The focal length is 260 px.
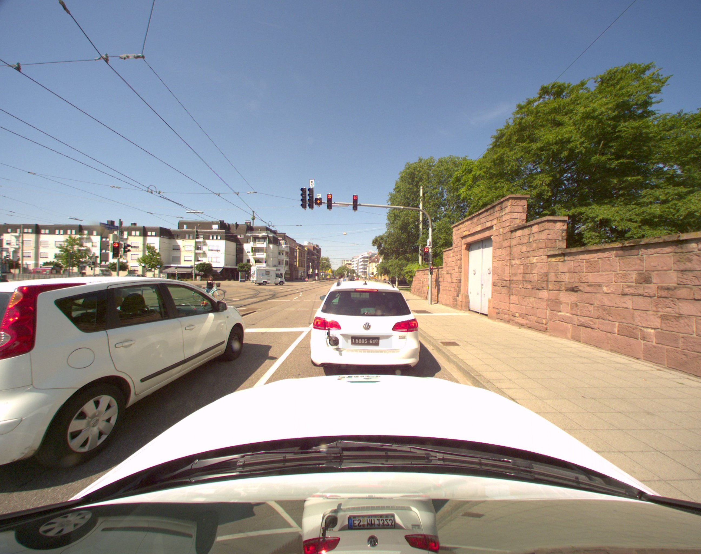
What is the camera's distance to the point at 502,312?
27.0 ft

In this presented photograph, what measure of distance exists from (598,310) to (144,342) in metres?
7.29

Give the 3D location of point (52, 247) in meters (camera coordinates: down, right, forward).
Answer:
(-6.53, -71.38, 61.90)

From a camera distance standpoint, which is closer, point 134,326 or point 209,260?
point 134,326

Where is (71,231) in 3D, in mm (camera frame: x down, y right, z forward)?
(-10053, -66302, 61244)

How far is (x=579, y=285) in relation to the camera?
5.46 metres

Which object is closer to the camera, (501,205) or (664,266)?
(664,266)

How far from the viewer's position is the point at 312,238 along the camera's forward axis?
27748mm

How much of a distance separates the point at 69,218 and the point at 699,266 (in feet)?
170

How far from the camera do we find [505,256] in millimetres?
8098

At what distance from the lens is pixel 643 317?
4.27 m

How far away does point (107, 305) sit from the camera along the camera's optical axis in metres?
2.52

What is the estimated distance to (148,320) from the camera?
10.1 ft

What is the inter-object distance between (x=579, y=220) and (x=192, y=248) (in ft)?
239

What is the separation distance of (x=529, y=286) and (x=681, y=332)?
10.9ft

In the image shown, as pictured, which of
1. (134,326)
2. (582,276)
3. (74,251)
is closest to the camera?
(134,326)

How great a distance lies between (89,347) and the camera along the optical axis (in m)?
2.23

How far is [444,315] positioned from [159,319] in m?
8.83

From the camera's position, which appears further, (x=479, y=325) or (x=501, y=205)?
(x=501, y=205)

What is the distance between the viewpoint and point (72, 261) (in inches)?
2096

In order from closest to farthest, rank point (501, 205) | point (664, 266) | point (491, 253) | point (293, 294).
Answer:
point (664, 266) < point (501, 205) < point (491, 253) < point (293, 294)

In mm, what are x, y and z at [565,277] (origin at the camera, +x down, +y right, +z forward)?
(52, 4693, 5859)

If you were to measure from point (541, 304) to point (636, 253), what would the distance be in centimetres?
244
